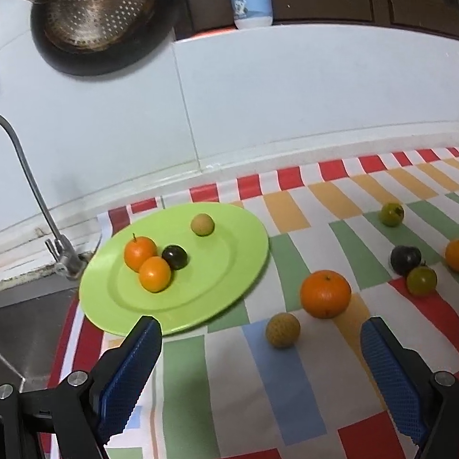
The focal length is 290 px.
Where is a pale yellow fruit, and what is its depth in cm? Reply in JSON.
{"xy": [283, 329], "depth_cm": 20.4}
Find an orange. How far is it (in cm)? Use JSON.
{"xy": [155, 274], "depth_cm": 26.6}
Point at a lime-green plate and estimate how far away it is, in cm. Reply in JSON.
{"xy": [226, 261], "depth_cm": 30.1}
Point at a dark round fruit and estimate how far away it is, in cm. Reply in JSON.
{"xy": [406, 257], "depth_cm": 24.1}
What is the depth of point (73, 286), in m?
0.34
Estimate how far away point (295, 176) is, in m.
0.44
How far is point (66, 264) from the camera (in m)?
0.32
